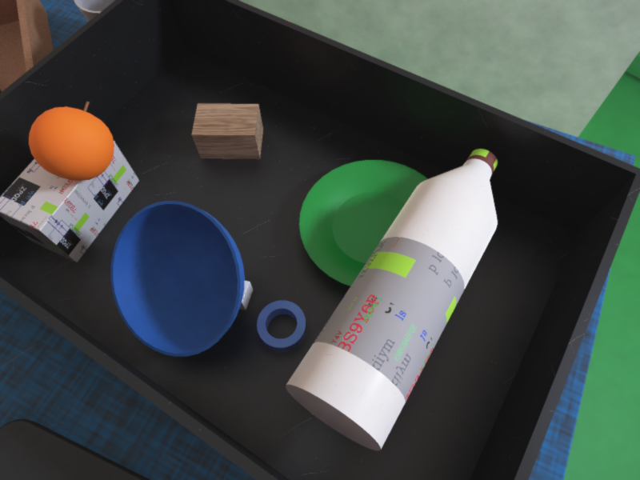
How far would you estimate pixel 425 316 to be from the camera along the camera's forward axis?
0.376m

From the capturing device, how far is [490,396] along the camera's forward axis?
45.8cm

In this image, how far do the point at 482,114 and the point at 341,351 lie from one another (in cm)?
28.7

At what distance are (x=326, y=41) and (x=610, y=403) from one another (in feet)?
3.572

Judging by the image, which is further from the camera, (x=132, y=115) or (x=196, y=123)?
(x=132, y=115)

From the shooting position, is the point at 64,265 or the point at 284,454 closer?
the point at 284,454

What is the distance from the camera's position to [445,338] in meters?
0.485

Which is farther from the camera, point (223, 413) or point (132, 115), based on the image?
point (132, 115)

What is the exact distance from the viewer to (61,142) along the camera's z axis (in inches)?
16.91

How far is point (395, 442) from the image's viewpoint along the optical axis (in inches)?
17.36

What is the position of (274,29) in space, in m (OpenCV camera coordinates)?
(-0.054, -0.247, 0.550)

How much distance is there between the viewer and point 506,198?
1.828 ft

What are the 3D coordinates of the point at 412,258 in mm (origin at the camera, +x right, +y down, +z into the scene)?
(78, 15, 394)

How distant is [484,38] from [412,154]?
491 mm

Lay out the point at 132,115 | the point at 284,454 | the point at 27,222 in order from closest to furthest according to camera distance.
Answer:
the point at 284,454 < the point at 27,222 < the point at 132,115

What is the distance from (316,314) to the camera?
0.500 m

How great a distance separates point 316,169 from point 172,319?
24.7 cm

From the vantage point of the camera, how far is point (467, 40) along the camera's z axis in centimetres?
94.7

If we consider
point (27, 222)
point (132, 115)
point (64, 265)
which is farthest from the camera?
point (132, 115)

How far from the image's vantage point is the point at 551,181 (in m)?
0.497

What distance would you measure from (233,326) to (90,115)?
252 mm

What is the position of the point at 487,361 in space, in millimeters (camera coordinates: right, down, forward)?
(169, 122, 474)

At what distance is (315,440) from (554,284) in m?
0.302
